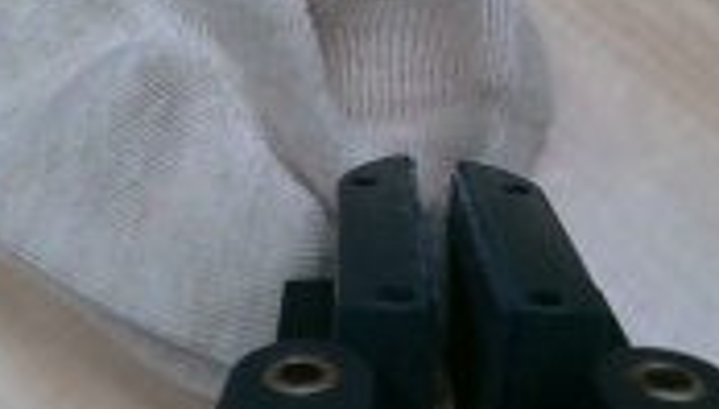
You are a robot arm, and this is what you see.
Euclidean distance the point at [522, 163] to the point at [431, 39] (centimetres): 2.1
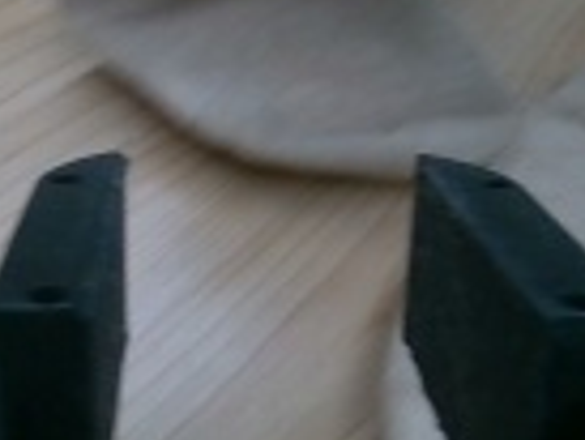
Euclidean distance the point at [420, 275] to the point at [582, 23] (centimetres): 14.2
